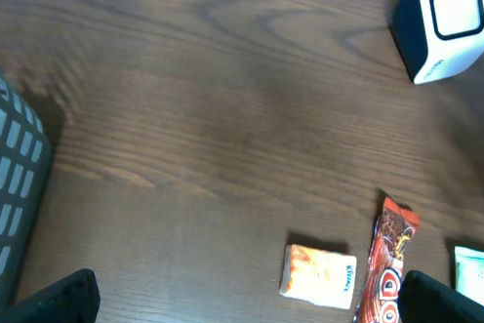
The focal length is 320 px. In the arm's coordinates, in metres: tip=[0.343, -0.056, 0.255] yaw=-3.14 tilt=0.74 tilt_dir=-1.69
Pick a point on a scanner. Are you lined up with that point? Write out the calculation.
Scanner: pixel (441, 34)
Going straight down, the gripper lands at: (217, 271)
Offset right in the image ≈ 0.251 m
Offset up in the image ≈ 0.273 m
Image right, in the arm's axes = (cos(yaw), sin(yaw)) = (cos(-3.14), sin(-3.14)) = (-1.000, -0.002)
Image up, in the arm's axes = (-sin(yaw), cos(yaw)) = (0.002, -1.000)
Move = offset right · image right + offset up · image up = 0.251 · (-1.000, -0.002) + 0.273 · (0.002, -1.000) = (-0.250, -0.274) m
Target = tip + move = (0.343, -0.056) + (-0.250, -0.274) = (0.093, -0.330) m
Distance to move = √((-0.250)² + (-0.274)²) = 0.371 m
Lined up (within 0.02 m)? 0.371 ≥ 0.02, so no
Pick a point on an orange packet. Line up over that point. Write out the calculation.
Orange packet: pixel (321, 276)
Going straight down, the gripper lands at: (217, 271)
Offset right in the image ≈ 0.106 m
Offset up in the image ≈ -0.003 m
Image right, in the arm's axes = (cos(yaw), sin(yaw)) = (cos(-3.14), sin(-3.14)) = (-1.000, -0.002)
Image up, in the arm's axes = (-sin(yaw), cos(yaw)) = (0.002, -1.000)
Move = offset right · image right + offset up · image up = 0.106 · (-1.000, -0.002) + (-0.003) · (0.002, -1.000) = (-0.106, 0.003) m
Target = tip + move = (0.343, -0.056) + (-0.106, 0.003) = (0.237, -0.053) m
Distance to move = √((-0.106)² + 0.003²) = 0.106 m
Lined up before the move (within 0.02 m)? 0.106 ≥ 0.02, so no
